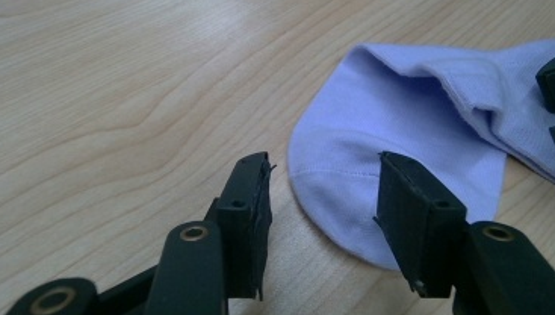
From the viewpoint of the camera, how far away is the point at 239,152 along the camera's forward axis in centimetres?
13.4

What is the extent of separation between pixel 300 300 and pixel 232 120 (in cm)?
7.7

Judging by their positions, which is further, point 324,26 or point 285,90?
point 324,26

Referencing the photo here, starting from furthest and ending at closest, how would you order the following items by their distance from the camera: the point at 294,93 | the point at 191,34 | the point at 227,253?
the point at 191,34 > the point at 294,93 > the point at 227,253

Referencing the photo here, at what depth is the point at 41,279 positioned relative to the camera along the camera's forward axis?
0.109m

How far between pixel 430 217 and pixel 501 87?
0.280 feet

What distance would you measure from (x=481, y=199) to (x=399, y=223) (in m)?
0.057

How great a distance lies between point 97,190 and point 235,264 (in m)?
0.079

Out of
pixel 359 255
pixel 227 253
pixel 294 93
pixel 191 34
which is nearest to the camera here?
pixel 227 253

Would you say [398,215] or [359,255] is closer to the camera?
[398,215]

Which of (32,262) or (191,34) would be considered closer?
(32,262)

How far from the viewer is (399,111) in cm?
14.1

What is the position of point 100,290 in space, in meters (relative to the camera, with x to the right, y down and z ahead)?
(-0.056, 0.042, 0.106)

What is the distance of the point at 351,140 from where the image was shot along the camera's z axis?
11.3 centimetres

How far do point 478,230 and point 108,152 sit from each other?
5.13 inches

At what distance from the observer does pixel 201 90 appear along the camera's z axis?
151 mm

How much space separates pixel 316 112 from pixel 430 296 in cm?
8.7

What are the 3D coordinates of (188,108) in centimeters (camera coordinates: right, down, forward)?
(-3.9, -2.2, 14.6)

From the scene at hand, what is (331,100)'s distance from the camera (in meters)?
0.145

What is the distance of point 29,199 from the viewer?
124mm

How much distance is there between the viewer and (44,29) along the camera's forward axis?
172mm

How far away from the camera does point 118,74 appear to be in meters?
0.156

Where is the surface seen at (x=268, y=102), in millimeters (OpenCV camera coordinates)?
(-4, -25, 148)
